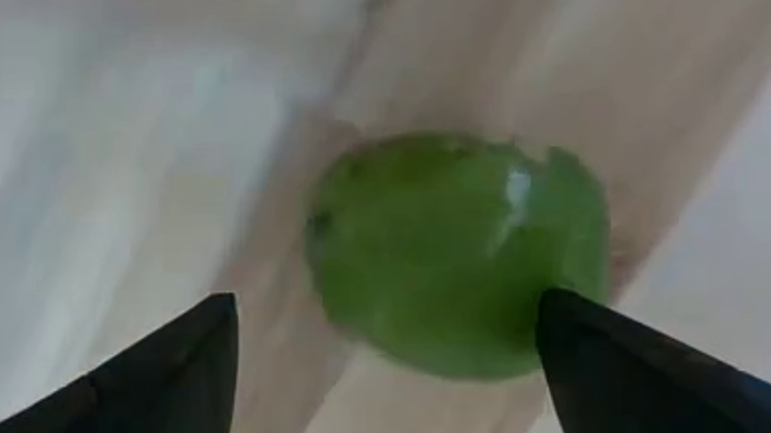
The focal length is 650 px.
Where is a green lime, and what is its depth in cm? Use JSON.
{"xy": [457, 225], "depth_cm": 11.1}
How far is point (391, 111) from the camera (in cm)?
13.8
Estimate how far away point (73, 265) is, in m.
0.15
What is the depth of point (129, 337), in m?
0.15
